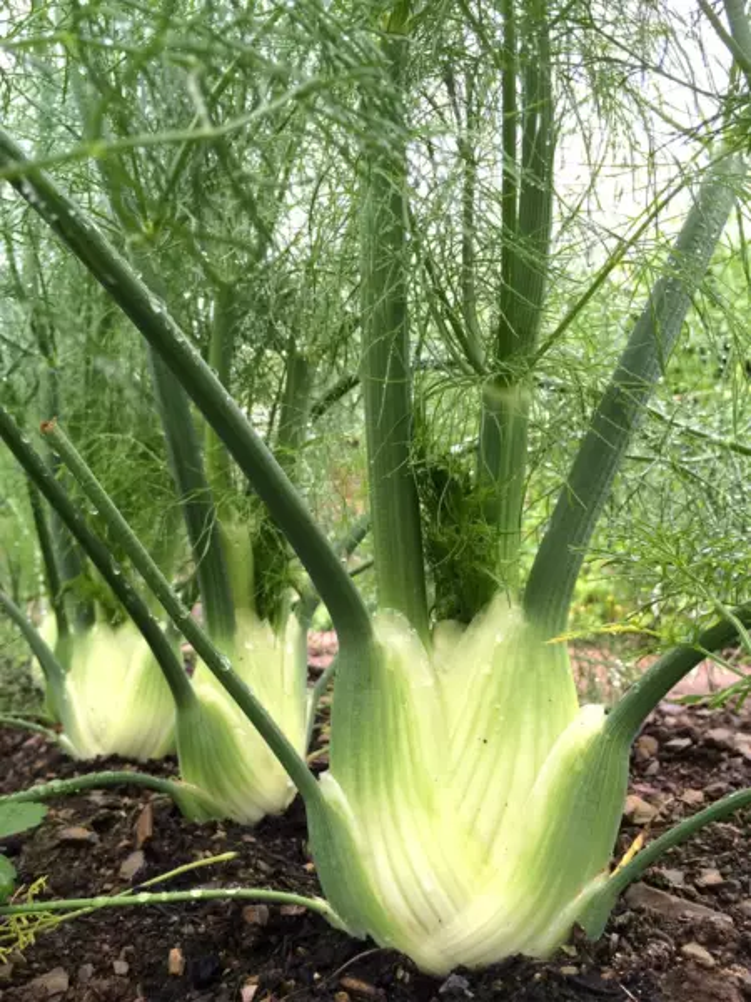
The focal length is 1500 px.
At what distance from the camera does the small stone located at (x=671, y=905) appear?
48.5 cm

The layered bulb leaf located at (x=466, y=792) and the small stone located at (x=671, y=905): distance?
8.0 cm

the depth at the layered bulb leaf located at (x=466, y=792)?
46.7 cm

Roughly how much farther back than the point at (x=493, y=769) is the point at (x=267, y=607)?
12.6 cm

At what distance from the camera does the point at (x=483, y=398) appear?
49.1 cm

